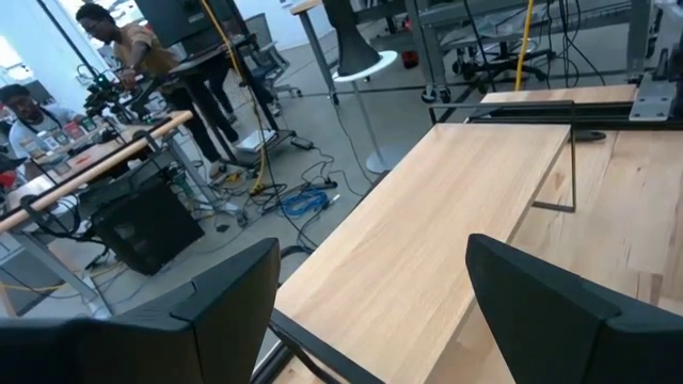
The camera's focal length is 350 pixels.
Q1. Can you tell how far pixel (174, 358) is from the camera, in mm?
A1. approximately 54 mm

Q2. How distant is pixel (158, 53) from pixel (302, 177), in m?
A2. approximately 1.372 m

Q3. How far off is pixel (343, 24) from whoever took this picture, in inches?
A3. approximately 74.7 in

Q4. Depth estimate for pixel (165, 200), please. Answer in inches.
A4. approximately 91.2 in

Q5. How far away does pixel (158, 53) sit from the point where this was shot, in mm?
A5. approximately 2488 mm

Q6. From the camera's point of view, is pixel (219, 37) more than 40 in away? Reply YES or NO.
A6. YES

